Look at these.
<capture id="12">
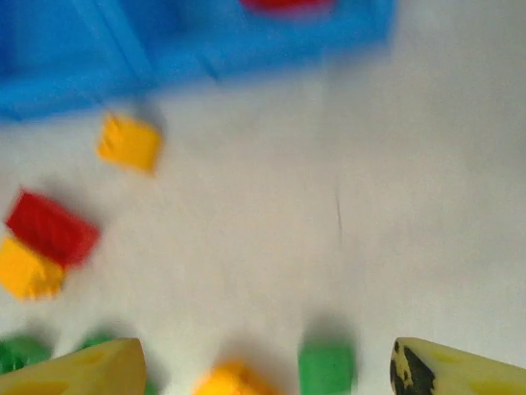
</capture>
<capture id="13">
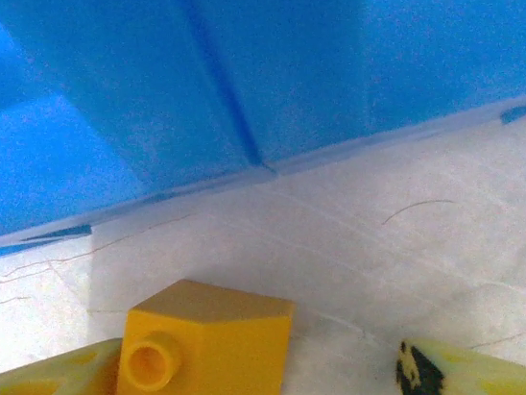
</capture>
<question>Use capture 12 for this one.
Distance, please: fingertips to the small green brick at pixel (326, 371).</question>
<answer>0.144 m</answer>
